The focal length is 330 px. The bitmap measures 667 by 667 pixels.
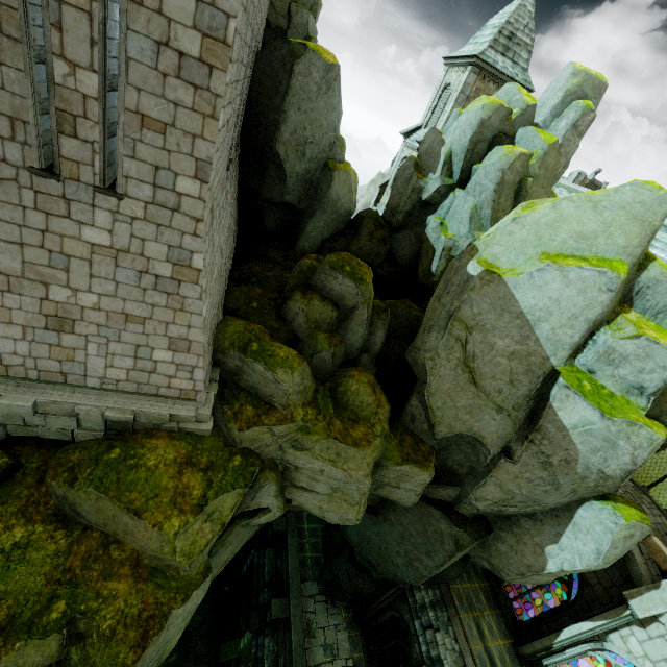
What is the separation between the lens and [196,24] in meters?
5.00

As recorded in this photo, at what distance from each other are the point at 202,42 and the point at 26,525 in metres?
9.48

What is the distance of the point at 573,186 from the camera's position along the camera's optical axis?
85.0ft

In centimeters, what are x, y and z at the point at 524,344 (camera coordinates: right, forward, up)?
(564, 983, -32)

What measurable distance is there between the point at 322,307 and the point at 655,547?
14911mm

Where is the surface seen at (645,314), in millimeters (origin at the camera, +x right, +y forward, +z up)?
(8862, 9469, 547)

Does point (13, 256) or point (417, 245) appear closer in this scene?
point (13, 256)

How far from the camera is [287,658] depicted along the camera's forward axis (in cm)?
1753

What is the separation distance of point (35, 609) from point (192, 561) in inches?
100

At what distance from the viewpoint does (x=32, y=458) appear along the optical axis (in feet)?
25.4

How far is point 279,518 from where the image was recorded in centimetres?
2209

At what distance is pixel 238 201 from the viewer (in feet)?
57.3

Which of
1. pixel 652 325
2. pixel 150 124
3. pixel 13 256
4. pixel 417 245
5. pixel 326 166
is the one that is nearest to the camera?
pixel 150 124

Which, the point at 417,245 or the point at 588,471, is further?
the point at 417,245

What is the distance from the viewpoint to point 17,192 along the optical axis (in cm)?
589

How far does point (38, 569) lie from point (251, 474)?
4236 mm

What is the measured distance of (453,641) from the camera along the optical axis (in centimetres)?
1460

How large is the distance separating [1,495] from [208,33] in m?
9.56

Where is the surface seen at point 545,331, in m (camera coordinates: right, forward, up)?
(6.07, 9.54, 0.04)

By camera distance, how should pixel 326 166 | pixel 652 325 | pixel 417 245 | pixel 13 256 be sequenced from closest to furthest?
pixel 13 256
pixel 652 325
pixel 326 166
pixel 417 245

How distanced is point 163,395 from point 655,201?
13823mm

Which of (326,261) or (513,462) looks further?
(326,261)

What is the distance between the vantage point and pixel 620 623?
1168cm
